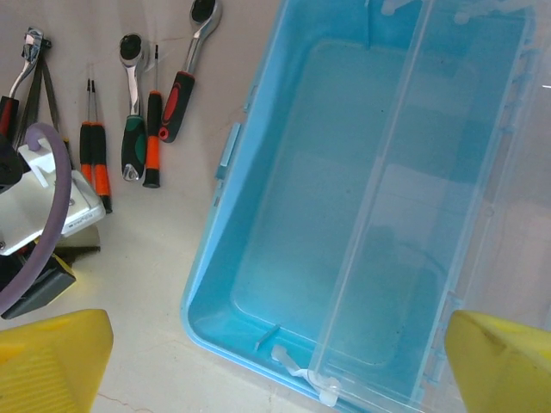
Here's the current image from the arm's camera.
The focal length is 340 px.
**Question:** i need the depth for the point at (476, 18)
No need to be exact.
**Answer:** about 204 mm

**Question:** So how far away from us is the point at (523, 95) in this picture? No need to be exact.
**Answer:** about 191 mm

**Question:** What's the camera's distance to the point at (182, 334)? No need to be exact.
**Answer:** about 302 mm

**Question:** Camera-to-point at (376, 119) range? No need to be exact.
**Answer:** about 275 mm

**Question:** What's the camera depth reading for the point at (510, 125)? No need to be exact.
**Answer:** about 192 mm

**Question:** From the camera's viewpoint, is the point at (217, 348) closer in than the point at (91, 262)? Reply YES or NO.
**Answer:** YES

